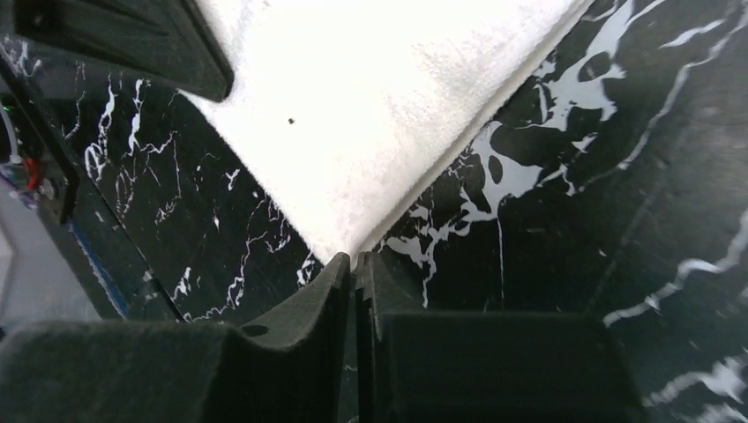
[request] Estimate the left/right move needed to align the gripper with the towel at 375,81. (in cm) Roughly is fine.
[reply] right: 1 centimeter
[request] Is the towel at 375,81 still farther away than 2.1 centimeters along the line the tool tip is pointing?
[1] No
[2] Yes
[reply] [2]
